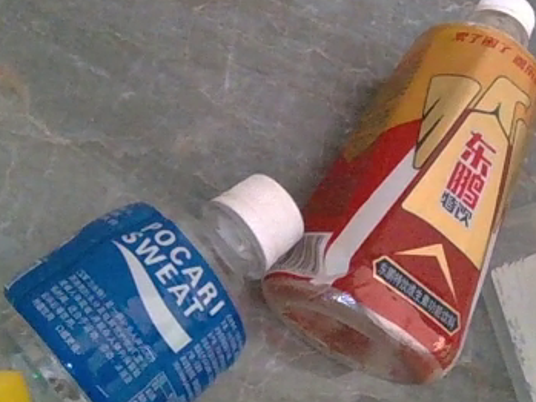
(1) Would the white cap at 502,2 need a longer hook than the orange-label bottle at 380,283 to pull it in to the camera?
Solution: yes
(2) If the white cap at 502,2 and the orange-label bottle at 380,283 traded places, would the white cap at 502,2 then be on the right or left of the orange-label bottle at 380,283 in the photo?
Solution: left
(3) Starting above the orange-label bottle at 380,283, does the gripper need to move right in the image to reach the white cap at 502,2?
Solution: yes
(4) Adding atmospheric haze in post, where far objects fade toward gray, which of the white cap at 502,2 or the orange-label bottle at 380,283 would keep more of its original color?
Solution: the orange-label bottle
